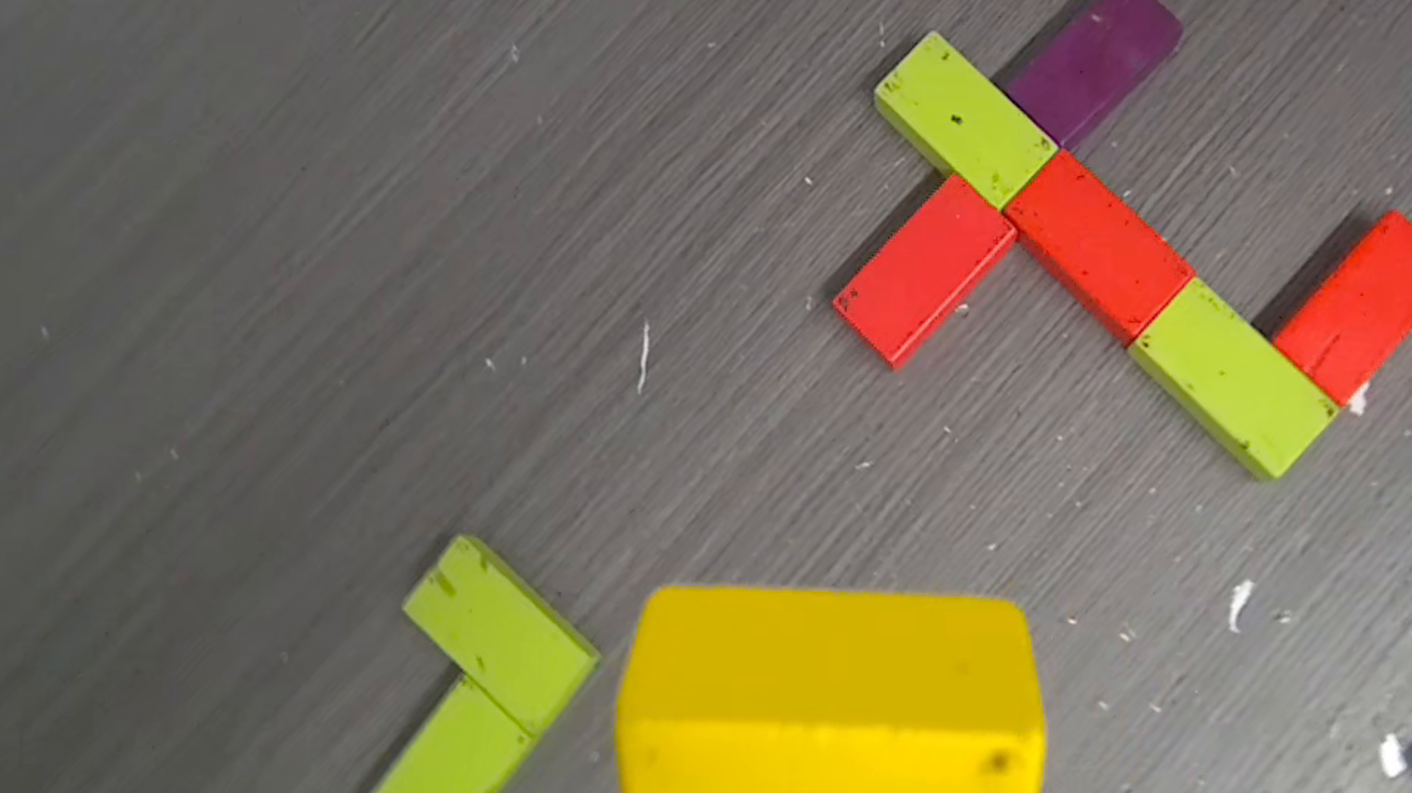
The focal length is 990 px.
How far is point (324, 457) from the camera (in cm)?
35.9
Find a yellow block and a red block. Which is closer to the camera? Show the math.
Yellow block: pixel (825, 724), depth ≈ 6.7 cm
Red block: pixel (1081, 231), depth ≈ 32.7 cm
Compare the depths: 6.7 < 32.7
Answer: yellow block
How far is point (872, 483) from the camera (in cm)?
33.7
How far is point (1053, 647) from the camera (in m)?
0.321
